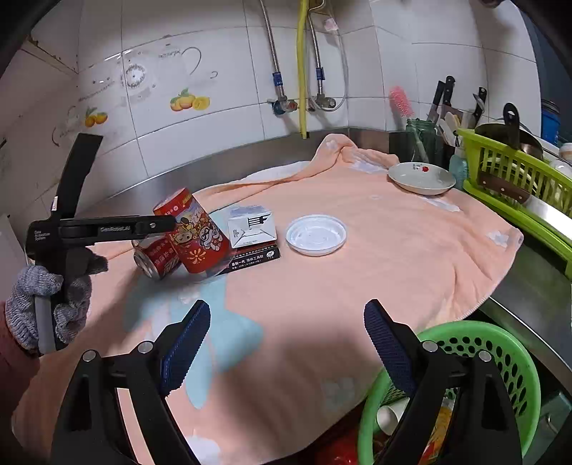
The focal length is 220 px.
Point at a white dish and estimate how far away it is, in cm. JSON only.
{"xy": [312, 234], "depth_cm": 34.5}
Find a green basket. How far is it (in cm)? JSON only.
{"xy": [461, 338], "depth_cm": 21.0}
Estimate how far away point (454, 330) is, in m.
0.210
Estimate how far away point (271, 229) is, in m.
0.305
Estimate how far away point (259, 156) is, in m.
0.561
